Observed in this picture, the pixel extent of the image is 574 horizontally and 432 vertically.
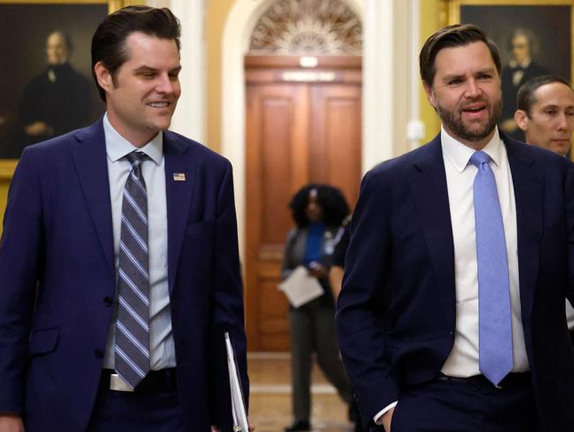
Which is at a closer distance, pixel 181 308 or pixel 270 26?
pixel 181 308

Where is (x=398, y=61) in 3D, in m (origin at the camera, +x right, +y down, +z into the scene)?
(0.83, -1.14, 8.16)

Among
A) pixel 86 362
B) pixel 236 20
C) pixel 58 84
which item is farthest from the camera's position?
pixel 236 20

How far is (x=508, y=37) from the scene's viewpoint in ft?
25.6

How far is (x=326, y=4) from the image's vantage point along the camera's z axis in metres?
12.4

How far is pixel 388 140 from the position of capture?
8211mm

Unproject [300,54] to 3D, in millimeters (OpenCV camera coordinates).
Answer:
(154, -1860, 12766)

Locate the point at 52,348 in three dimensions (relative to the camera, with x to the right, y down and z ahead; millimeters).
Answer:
(-594, 334, 2802)

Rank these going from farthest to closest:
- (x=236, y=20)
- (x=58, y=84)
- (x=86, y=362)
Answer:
(x=236, y=20) → (x=58, y=84) → (x=86, y=362)

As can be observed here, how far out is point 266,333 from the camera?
1298cm

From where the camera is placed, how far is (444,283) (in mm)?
2803

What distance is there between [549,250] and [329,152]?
1024 centimetres

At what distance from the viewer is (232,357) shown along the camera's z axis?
2.77 meters

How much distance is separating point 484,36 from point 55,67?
520 cm

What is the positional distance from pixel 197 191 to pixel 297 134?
33.4 feet

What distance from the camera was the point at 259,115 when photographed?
13039mm

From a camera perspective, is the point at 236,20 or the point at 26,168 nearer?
the point at 26,168

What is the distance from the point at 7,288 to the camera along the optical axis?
2.82 m

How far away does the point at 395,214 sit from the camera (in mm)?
2949

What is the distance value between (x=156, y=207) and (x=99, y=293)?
0.28 metres

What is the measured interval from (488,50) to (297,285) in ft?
16.4

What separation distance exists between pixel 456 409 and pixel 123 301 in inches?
34.7
